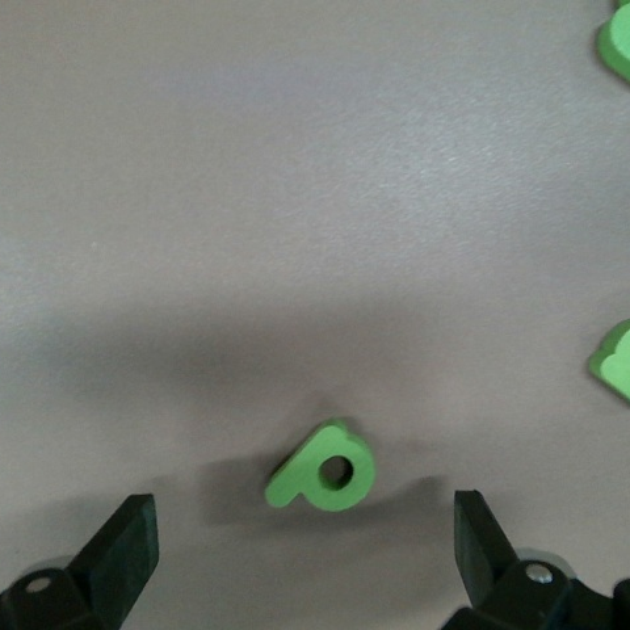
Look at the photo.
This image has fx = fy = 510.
Which direction, up or down in its own view, must the hand go to point right at the small green letter at (301, 475)?
In my own camera frame, to point at the small green letter at (301, 475) I have to go up.
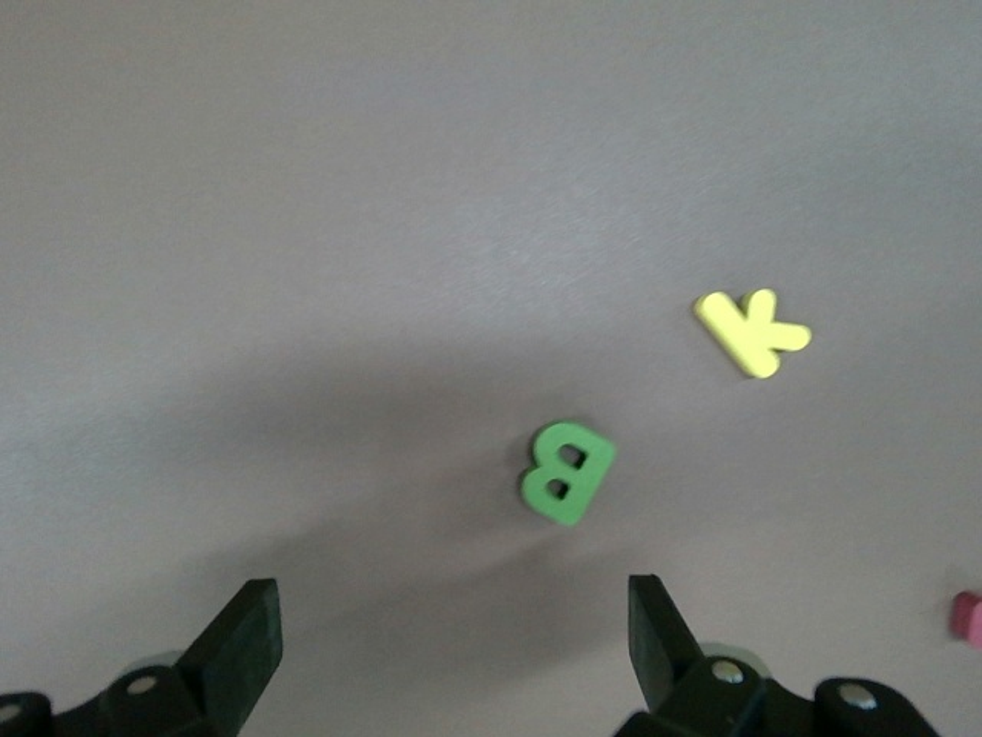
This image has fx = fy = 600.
Which direction, up or down in its own view, must the hand go to point right at the small green letter at (560, 484)?
In my own camera frame, to point at the small green letter at (560, 484) I have to go up.
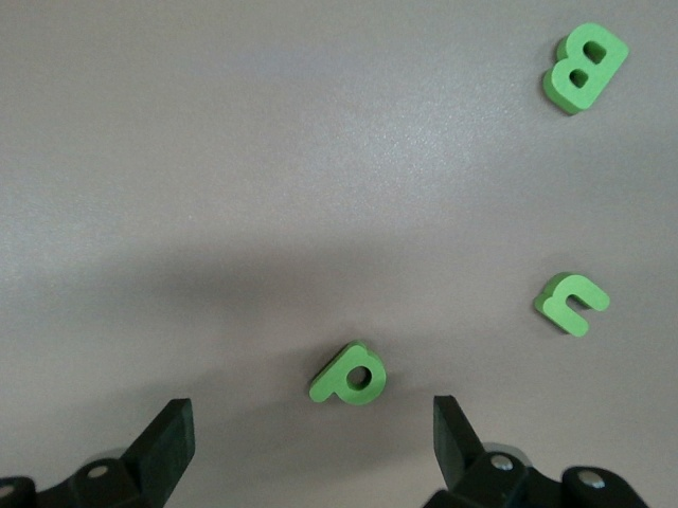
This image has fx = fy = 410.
Which direction, up or down in its own view, must the hand go to point right at the small green letter at (591, 53)?
In my own camera frame, to point at the small green letter at (591, 53) I have to go up.
